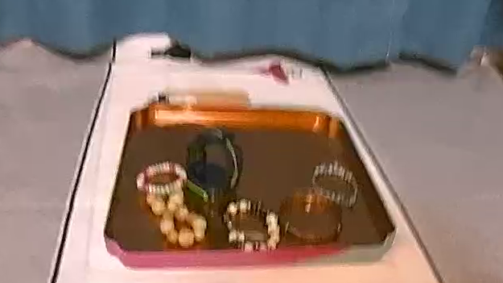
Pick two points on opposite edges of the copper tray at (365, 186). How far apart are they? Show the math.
Physical size: about 25.8 cm
Opposite edges: (115, 186), (373, 183)
Size in the image = sqrt((373 - 115)^2 + (186 - 183)^2) = 258 px
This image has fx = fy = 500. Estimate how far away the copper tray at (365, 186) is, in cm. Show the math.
Distance from the camera = focal length * physical size / size in the image = 500 * 25.8 / 258 = 50.0 cm
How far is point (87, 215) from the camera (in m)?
0.426
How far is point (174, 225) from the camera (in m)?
0.421
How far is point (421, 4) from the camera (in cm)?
71.0
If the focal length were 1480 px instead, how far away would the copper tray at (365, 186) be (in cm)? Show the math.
Distance from the camera = focal length * physical size / size in the image = 1480 * 25.8 / 258 = 148.0 cm
